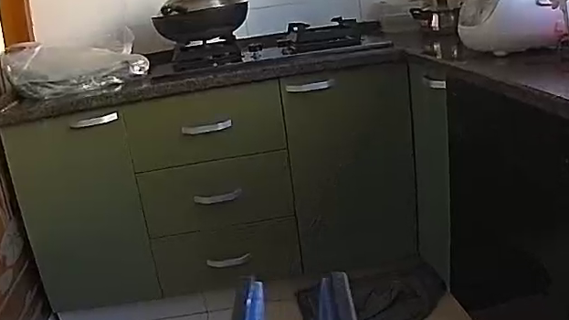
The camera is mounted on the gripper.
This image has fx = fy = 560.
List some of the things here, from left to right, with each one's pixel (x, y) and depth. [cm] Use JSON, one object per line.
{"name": "clear plastic bag", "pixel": [33, 70], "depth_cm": 164.0}
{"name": "black wok", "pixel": [216, 22], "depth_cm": 175.4}

